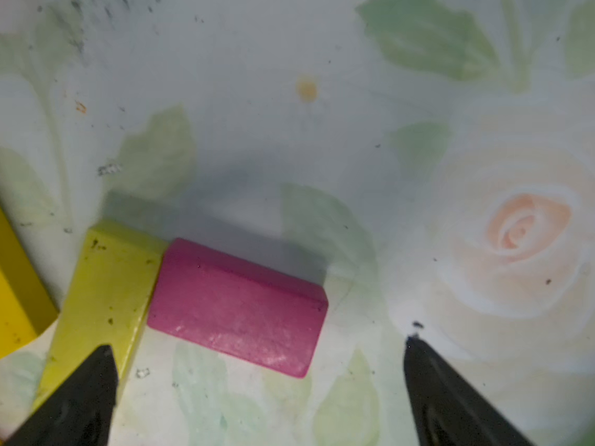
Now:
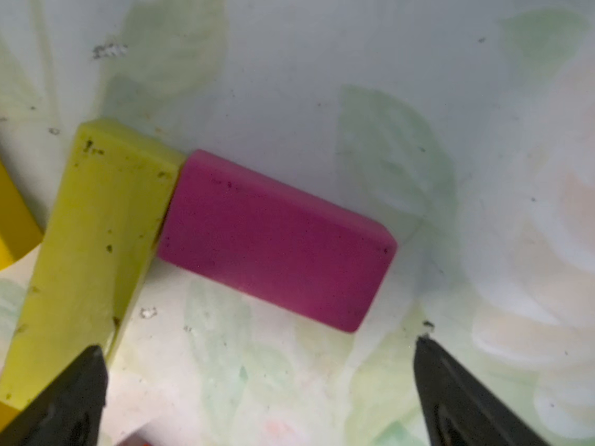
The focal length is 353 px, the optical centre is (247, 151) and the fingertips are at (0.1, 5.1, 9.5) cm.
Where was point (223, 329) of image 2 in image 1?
[204, 382]
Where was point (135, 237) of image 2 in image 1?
[130, 311]
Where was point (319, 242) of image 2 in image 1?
[270, 304]
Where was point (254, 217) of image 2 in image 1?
[219, 288]
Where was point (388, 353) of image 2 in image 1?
[341, 395]
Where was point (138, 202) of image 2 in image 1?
[131, 283]
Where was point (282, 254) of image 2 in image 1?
[243, 316]
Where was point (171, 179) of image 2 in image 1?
[156, 264]
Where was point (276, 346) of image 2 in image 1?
[248, 395]
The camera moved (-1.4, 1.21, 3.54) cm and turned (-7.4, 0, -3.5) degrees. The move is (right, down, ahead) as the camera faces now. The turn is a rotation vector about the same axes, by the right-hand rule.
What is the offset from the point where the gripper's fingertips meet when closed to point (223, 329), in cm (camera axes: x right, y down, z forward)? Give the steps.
In image 1: (204, 382)
Lens distortion: small
With the camera's turn undone = (204, 382) rotated by (7.4, 0, 3.5) degrees = (195, 319)
Parallax in x = 195 - 223 = -28 px
Pixels from centre = 195 - 247 = -52 px
Depth = (focal length * move right - pixels from centre * move ahead) / parallax = (353 * (-1.4) - (-52) * 3.54) / (-28) = (-494.2 - (-184.08)) / (-28) = -310.12 / (-28) = 11.1 cm
Right of the camera ~ -0.8 cm
Down from the camera ~ 5.2 cm
Offset = (right, down, depth) - fingertips = (-0.8, 5.2, 11.1) - (0.1, 5.1, 9.5) = (-0.9, 0.1, 1.6) cm
If I closed now, would that point be between the fingertips? maybe
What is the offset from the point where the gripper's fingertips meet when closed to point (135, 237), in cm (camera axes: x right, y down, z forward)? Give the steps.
In image 1: (130, 311)
Lens distortion: small, but non-square pixels can throw off triangulation
Estimated depth ~ 9.6 cm
Right of the camera ~ -3.1 cm
Down from the camera ~ 2.2 cm
Offset = (right, down, depth) - fingertips = (-3.1, 2.2, 9.6) - (0.1, 5.1, 9.5) = (-3.2, -2.9, 0.1) cm
If I closed now, would that point be between the fingertips? no
